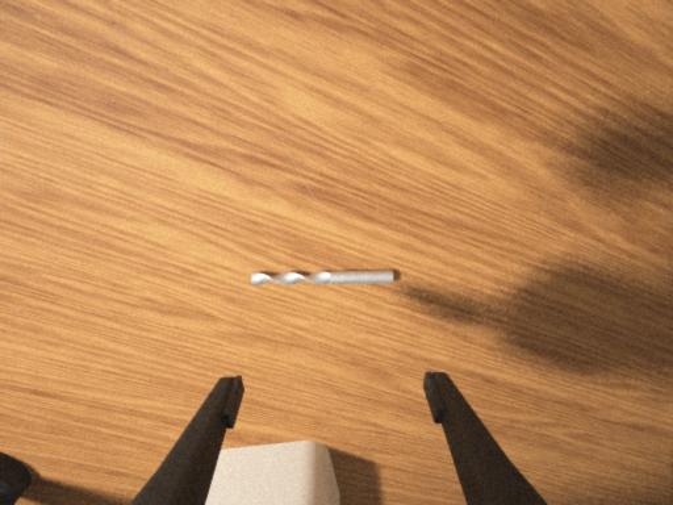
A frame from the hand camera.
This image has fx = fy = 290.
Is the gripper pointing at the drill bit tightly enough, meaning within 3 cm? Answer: yes
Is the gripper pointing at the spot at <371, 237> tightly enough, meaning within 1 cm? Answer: no
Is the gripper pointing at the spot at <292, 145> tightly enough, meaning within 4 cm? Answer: no
